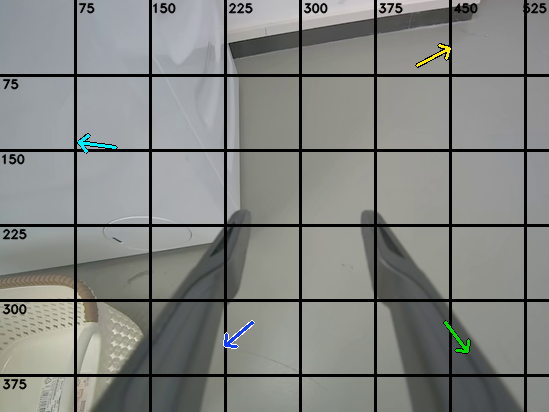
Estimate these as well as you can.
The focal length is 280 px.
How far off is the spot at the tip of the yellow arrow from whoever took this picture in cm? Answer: roughly 68.9 centimeters
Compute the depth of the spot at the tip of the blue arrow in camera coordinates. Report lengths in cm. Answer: roughly 41.1 centimeters
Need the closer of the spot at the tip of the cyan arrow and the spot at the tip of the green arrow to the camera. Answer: the spot at the tip of the green arrow
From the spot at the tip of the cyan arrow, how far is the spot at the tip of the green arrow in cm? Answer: roughly 31.8 centimeters
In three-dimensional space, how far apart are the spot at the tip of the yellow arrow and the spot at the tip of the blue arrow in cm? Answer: roughly 85.4 centimeters
